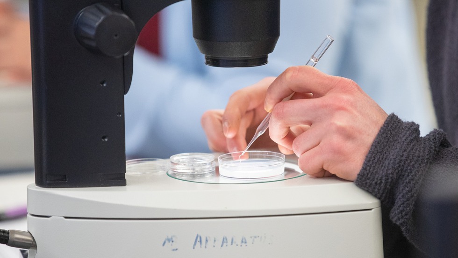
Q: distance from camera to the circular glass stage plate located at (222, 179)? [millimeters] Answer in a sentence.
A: The camera sees the circular glass stage plate located at (222, 179) at a depth of 623 millimeters.
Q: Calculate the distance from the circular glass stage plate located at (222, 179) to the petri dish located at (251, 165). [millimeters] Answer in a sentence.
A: The real-world distance between the circular glass stage plate located at (222, 179) and the petri dish located at (251, 165) is approximately 34 millimeters.
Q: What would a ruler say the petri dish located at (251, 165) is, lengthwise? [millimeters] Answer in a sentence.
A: Tip to tip, the petri dish located at (251, 165) measures about 55 millimeters.
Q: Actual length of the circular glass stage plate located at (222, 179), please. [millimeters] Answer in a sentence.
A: The overall length of the circular glass stage plate located at (222, 179) works out to 113 millimeters.
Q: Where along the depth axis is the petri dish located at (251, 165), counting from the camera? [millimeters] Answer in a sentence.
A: The scene depth at the petri dish located at (251, 165) is 644 millimeters.
